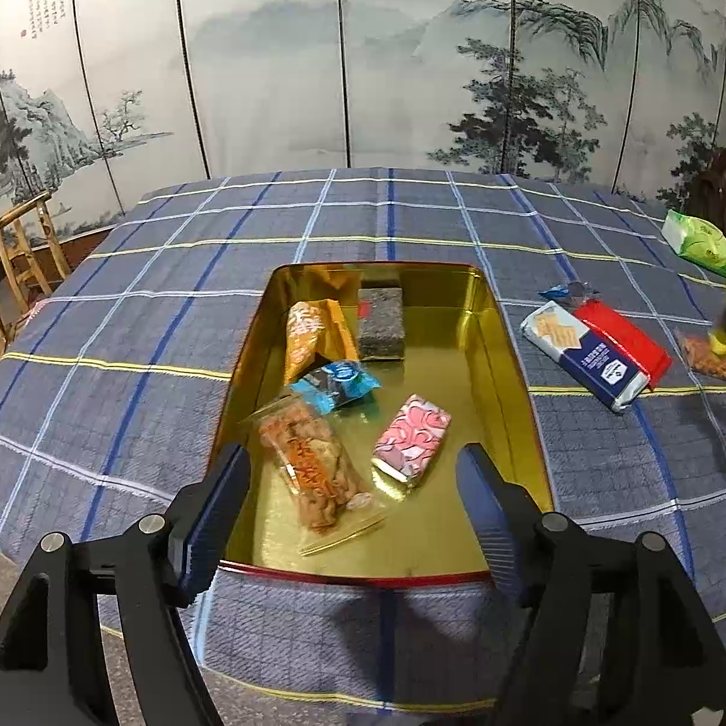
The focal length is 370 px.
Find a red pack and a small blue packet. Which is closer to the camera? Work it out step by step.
Red pack: at (595, 314), depth ≈ 30.3 cm
Small blue packet: at (327, 388), depth ≈ 24.2 cm
Depths: 24.2 < 30.3
Closer to the camera: small blue packet
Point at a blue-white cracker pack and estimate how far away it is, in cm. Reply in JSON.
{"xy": [571, 344], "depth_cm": 27.1}
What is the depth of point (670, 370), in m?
0.262
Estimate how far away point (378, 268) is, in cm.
30.2
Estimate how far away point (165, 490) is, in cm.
21.2
